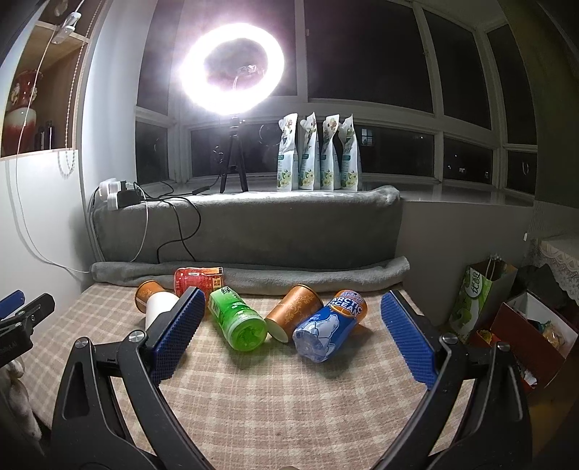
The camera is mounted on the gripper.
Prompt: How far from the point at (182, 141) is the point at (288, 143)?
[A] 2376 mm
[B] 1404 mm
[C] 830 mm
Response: [C]

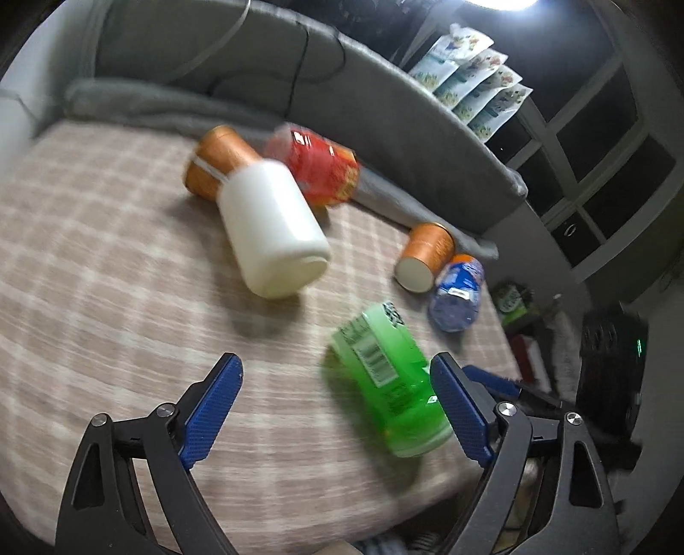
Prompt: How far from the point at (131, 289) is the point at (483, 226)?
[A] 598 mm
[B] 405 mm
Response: [A]

